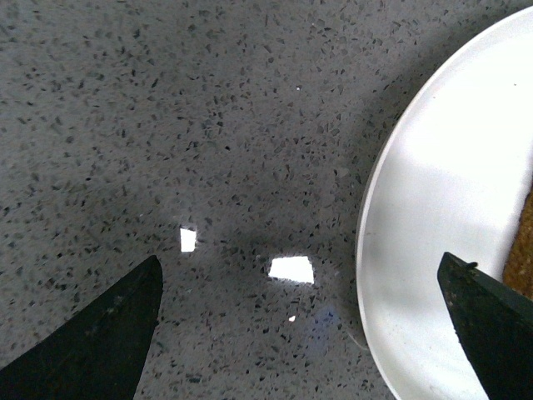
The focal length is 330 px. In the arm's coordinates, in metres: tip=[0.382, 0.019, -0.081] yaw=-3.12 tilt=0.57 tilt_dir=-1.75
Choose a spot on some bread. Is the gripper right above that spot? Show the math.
Bread: pixel (519, 266)
Going straight down, the gripper lands at: (283, 255)
Offset right in the image ≈ 0.097 m
Offset up in the image ≈ -0.003 m
Image right, in the arm's axes = (cos(yaw), sin(yaw)) = (cos(-3.12), sin(-3.12)) = (-1.000, -0.022)
Image up, in the arm's axes = (-sin(yaw), cos(yaw)) = (0.022, -1.000)
Move = offset right × image right + offset up × image up = 0.097 × (-1.000, -0.022) + (-0.003) × (0.022, -1.000) = (-0.097, 0.001) m
Goal = tip + move = (0.382, 0.019) + (-0.097, 0.001) = (0.285, 0.020) m
Distance to move = √((-0.097)² + 0.001²) = 0.097 m
Lined up (within 0.02 m)? 0.097 ≥ 0.02, so no
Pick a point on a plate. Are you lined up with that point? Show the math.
Plate: pixel (450, 181)
Going straight down, the gripper lands at: (283, 255)
Offset right in the image ≈ 0.068 m
Offset up in the image ≈ 0.031 m
Image right, in the arm's axes = (cos(yaw), sin(yaw)) = (cos(-3.12), sin(-3.12)) = (-1.000, -0.022)
Image up, in the arm's axes = (-sin(yaw), cos(yaw)) = (0.022, -1.000)
Move = offset right × image right + offset up × image up = 0.068 × (-1.000, -0.022) + 0.031 × (0.022, -1.000) = (-0.067, -0.032) m
Goal = tip + move = (0.382, 0.019) + (-0.067, -0.032) = (0.315, -0.013) m
Distance to move = √((-0.067)² + (-0.032)²) = 0.074 m
Lined up (within 0.02 m)? 0.074 ≥ 0.02, so no
